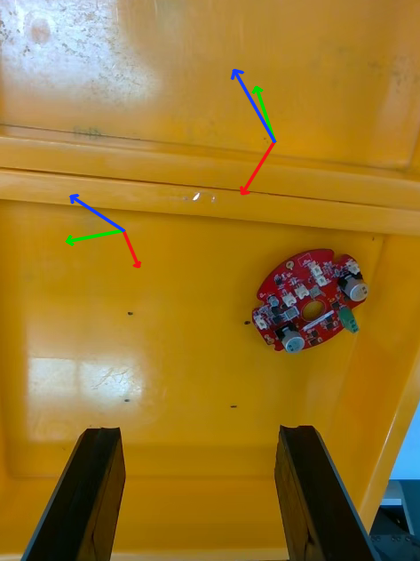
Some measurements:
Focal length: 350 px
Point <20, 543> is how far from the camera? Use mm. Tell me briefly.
Looks like 275 millimetres.
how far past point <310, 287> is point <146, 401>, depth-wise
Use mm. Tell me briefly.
I'd say 41 millimetres.
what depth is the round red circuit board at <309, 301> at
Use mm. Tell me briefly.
That's 277 millimetres.
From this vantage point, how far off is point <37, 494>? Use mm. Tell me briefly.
Roughly 316 millimetres.
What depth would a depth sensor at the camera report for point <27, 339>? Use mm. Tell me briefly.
Close to 274 millimetres.
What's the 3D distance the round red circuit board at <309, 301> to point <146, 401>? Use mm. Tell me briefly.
Roughly 164 millimetres in a straight line.
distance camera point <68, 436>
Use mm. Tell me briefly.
I'd say 315 millimetres.
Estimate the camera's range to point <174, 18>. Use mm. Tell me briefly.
I'd estimate 207 millimetres.
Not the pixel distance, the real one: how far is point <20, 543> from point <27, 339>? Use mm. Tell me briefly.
Straight line: 162 millimetres.
